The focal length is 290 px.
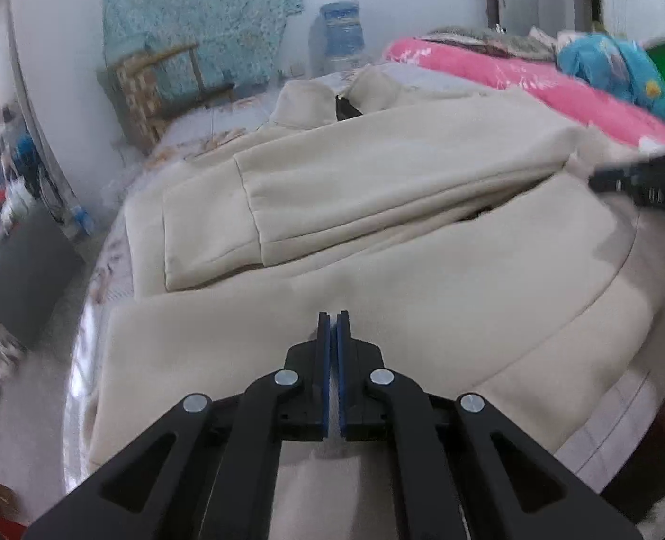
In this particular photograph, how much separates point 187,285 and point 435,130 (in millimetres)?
240

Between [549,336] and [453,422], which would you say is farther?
[549,336]

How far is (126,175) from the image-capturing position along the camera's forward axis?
1.179 metres

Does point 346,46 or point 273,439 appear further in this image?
point 346,46

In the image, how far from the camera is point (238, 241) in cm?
16.0

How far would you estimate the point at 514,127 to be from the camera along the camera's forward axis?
0.727 ft

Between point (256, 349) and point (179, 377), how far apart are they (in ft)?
0.130

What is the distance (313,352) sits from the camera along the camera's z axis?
9.7 cm

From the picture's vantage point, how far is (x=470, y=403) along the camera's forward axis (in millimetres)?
66

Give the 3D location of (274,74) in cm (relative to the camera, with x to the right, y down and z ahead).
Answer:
(-38.5, -128.2, 158.3)

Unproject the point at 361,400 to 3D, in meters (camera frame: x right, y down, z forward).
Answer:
(0.008, 0.037, 0.076)

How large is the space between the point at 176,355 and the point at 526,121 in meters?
0.356

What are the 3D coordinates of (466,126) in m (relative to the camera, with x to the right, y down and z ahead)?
(0.128, -0.134, 0.231)

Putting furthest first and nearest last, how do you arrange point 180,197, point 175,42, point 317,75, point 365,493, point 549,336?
point 317,75, point 175,42, point 180,197, point 549,336, point 365,493

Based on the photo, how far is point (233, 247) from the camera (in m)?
0.159

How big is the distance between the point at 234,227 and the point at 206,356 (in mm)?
81

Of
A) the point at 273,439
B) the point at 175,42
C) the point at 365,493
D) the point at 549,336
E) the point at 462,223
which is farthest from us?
the point at 175,42

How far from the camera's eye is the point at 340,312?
0.121 m

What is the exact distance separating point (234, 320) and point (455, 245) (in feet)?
0.394

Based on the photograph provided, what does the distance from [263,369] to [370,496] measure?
6.8cm

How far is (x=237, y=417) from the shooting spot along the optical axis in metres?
0.063

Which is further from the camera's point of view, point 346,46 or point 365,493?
point 346,46

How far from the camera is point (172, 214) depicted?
0.185 m
